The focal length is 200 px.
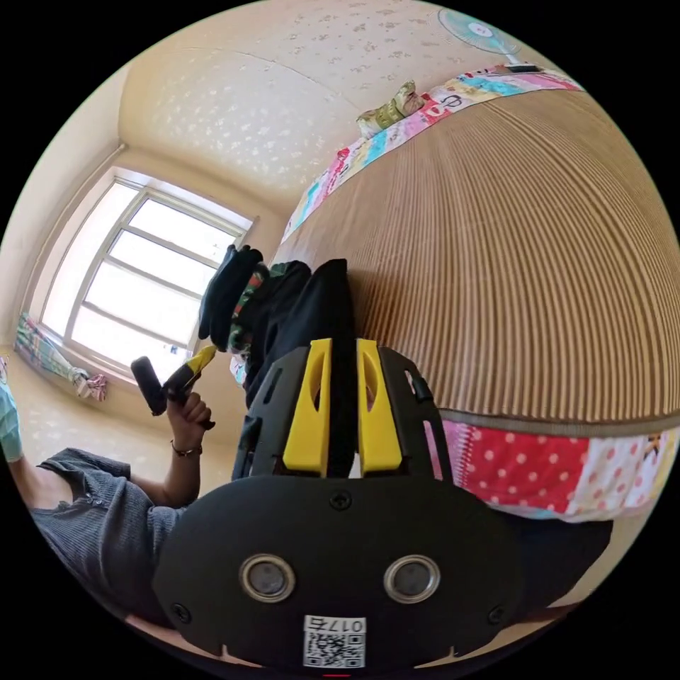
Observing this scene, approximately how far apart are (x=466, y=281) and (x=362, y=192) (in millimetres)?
539

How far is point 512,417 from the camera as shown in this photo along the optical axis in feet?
0.394

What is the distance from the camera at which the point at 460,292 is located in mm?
198

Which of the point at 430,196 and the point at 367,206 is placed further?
the point at 367,206

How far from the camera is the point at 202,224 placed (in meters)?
1.529

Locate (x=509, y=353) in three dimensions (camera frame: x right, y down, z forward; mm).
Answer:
(151, 7, 139)

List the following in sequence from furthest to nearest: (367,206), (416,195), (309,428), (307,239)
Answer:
1. (307,239)
2. (367,206)
3. (416,195)
4. (309,428)

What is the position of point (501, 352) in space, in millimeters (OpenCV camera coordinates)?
(147, 6, 145)

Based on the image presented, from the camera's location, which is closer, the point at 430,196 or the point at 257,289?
the point at 430,196

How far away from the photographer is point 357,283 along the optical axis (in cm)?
36.9

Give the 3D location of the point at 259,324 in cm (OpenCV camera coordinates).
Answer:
(-22.6, -6.2, 52.6)

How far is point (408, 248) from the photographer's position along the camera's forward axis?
289 millimetres

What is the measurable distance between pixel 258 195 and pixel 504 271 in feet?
7.461

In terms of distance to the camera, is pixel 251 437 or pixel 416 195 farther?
pixel 416 195

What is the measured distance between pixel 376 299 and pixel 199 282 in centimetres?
192.0

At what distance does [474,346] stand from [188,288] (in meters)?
2.090

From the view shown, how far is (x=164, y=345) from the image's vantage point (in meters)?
1.328

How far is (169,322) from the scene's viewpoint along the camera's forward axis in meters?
1.372

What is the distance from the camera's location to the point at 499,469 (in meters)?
0.115

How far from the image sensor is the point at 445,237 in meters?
0.236

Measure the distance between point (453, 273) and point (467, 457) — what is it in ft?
0.672

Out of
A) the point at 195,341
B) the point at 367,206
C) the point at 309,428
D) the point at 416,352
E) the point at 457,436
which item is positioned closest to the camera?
the point at 309,428

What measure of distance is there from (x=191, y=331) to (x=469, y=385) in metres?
1.971
